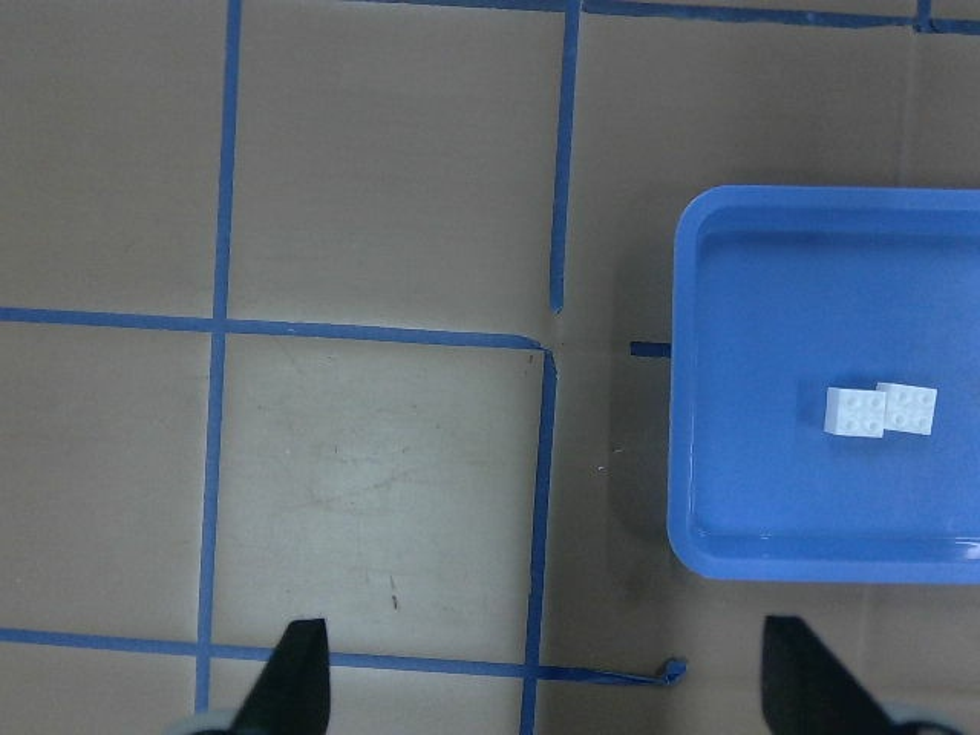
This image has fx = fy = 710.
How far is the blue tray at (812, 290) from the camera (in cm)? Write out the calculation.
Physical span ≈ 26.4 cm
Opposite edges: (823, 579), (829, 188)
Span in pixels = √((829 − 823)² + (579 − 188)²) = 391 px
Depth = focal length × physical span / span in pixels = 710 × 26.4 / 391 = 47.9 cm
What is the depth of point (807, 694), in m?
0.124
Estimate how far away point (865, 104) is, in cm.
50.1
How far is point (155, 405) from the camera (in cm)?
52.2
